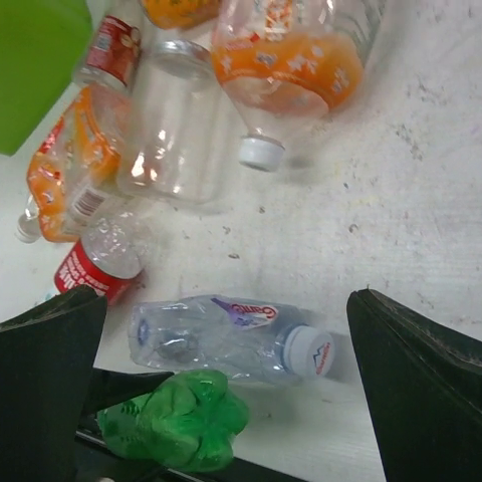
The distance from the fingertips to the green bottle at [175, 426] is 13 centimetres.
